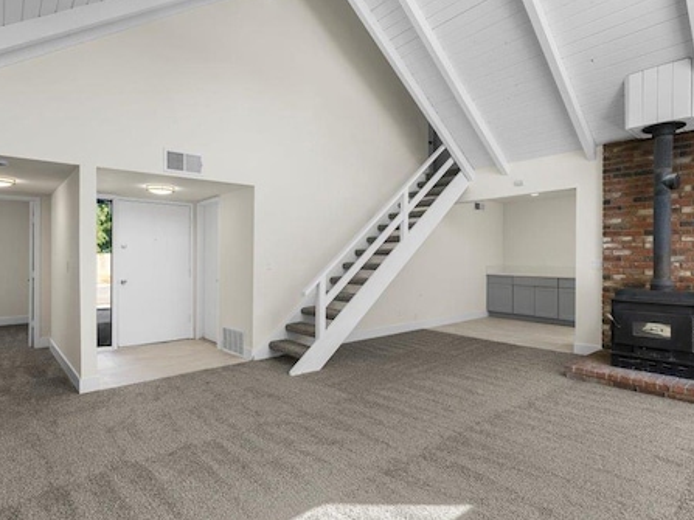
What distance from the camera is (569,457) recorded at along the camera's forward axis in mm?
2802

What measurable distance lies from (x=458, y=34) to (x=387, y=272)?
290 centimetres

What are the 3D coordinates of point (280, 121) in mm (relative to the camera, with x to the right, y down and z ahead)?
(-813, -1745, 5669)

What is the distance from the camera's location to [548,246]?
8.40 metres

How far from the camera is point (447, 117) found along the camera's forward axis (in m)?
5.96

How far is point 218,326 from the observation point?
21.1 ft

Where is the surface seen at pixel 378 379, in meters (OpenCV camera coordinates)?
(0.35, 1.25, 4.70)

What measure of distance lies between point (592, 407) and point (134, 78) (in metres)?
5.30

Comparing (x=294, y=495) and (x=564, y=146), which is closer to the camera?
(x=294, y=495)

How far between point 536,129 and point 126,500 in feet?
17.8

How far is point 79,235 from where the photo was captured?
4547 mm

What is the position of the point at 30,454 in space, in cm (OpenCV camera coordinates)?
(-207, 127, 320)

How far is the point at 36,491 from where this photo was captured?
271 centimetres

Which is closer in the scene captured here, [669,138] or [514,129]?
[669,138]

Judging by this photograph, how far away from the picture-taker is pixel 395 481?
2.62m

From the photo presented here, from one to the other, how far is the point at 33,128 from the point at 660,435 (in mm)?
5655

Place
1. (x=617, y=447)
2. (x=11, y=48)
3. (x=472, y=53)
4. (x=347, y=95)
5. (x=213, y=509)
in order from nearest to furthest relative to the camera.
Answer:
(x=213, y=509)
(x=617, y=447)
(x=11, y=48)
(x=472, y=53)
(x=347, y=95)

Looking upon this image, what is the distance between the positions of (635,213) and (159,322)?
21.4ft

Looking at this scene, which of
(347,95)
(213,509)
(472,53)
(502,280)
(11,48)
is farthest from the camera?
(502,280)

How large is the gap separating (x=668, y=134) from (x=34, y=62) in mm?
5933

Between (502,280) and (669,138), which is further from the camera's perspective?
(502,280)

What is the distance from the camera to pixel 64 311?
5489 millimetres

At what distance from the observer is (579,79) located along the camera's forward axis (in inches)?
177
